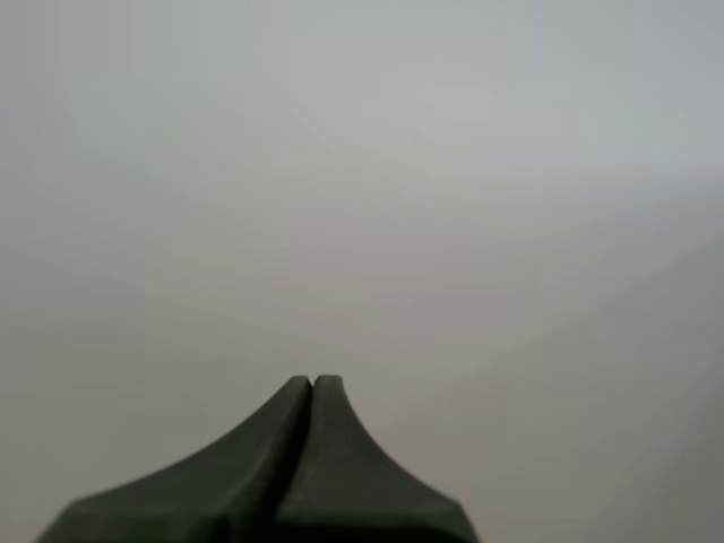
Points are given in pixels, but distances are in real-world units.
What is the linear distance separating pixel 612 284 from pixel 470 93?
8.57 inches

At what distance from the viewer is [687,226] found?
0.398 m

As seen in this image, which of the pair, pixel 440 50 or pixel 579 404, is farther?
pixel 579 404

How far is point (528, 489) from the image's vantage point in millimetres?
420

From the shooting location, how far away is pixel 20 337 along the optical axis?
400 mm

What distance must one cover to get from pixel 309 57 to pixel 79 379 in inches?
14.13

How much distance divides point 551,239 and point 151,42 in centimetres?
39.0

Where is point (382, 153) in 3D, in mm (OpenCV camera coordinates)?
(16, -107, 382)

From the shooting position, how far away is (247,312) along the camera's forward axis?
0.400 m

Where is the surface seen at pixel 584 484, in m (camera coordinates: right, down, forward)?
(0.212, 0.202, 0.420)

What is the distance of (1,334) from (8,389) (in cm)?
5.3

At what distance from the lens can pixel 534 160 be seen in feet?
1.264

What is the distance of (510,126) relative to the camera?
1.244 feet

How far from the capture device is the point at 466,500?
42.0 centimetres

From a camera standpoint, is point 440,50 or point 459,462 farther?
point 459,462

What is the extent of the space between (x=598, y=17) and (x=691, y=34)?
0.084m

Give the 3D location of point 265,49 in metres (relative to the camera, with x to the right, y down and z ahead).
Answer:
(-0.084, -0.192, 0.369)

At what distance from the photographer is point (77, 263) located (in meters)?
0.393

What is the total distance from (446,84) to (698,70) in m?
0.226

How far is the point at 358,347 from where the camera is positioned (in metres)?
0.405
